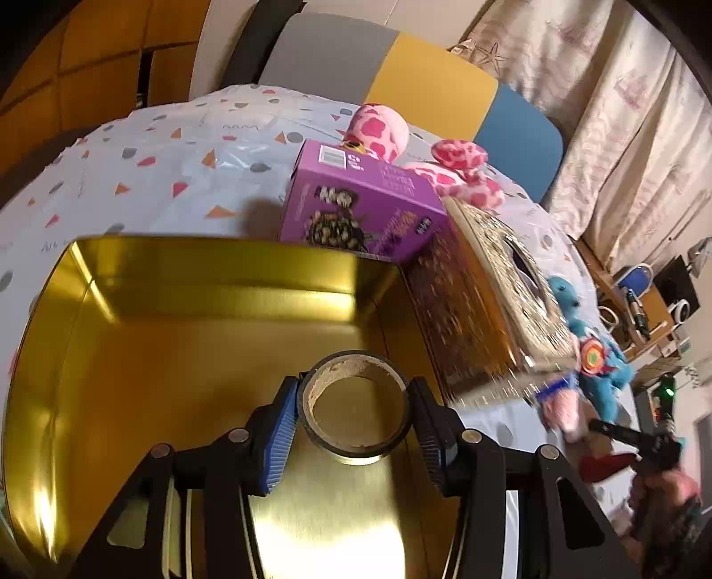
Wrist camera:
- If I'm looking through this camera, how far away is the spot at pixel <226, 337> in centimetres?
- 18.4 cm
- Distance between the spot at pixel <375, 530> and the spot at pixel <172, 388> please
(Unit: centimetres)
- 16.8 cm
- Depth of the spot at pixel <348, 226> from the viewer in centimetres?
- 20.1 cm
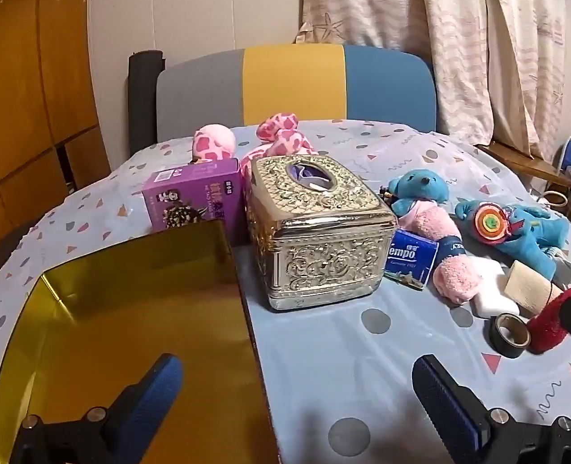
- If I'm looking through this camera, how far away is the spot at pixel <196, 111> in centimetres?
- 97.7 cm
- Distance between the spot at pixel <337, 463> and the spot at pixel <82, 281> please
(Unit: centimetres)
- 36.0 cm
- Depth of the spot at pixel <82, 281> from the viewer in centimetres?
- 29.1 cm
